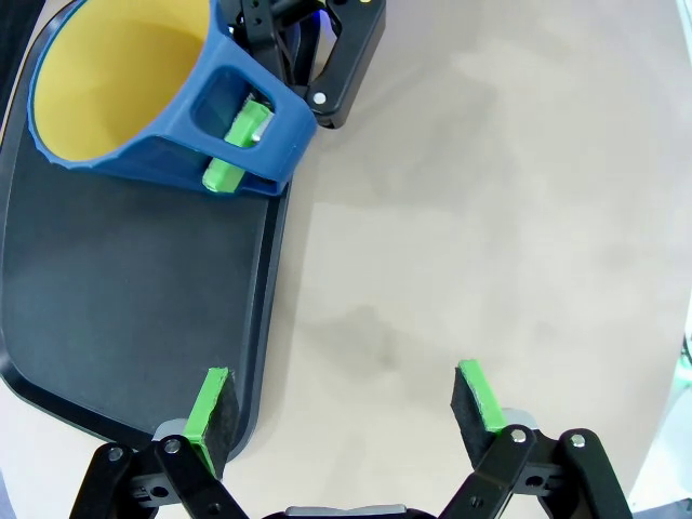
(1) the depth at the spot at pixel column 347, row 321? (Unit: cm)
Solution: 22.9 cm or so.
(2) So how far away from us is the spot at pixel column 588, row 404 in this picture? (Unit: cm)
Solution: Maybe 22.2 cm.
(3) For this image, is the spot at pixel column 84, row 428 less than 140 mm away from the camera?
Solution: no
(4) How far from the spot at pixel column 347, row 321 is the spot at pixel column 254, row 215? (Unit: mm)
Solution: roughly 83 mm
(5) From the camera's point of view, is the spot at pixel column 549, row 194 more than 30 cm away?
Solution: no
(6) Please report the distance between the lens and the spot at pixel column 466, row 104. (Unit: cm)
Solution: 22.0 cm or so.
